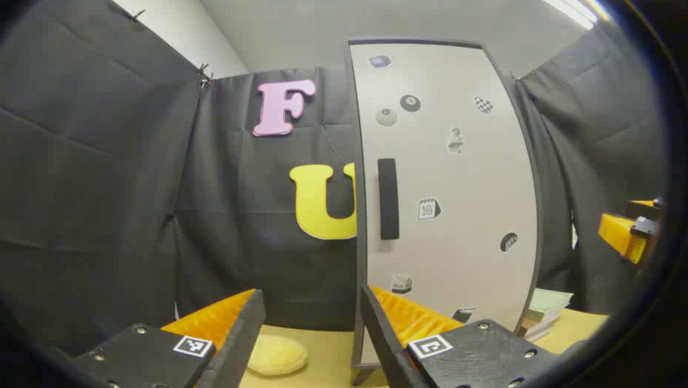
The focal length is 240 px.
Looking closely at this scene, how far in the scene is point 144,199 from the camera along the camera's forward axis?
68.7cm

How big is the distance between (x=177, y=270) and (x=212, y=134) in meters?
0.758

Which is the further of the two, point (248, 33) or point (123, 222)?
point (248, 33)

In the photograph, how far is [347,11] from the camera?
1580 millimetres

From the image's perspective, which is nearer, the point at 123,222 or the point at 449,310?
the point at 449,310

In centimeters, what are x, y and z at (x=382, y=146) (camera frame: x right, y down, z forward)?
(7.4, -9.8, 42.7)

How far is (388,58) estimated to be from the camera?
461 mm

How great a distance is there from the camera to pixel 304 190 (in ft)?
3.052

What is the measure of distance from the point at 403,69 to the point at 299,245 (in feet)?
2.494

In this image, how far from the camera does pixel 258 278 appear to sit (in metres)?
0.857

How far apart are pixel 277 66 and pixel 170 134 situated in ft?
7.143

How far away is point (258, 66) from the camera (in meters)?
2.404

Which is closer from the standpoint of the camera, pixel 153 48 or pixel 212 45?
pixel 153 48

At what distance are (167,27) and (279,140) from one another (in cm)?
138.4

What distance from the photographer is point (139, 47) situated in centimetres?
52.4

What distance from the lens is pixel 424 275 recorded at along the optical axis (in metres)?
0.386

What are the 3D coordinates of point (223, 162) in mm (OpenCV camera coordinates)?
(-539, -151, 948)
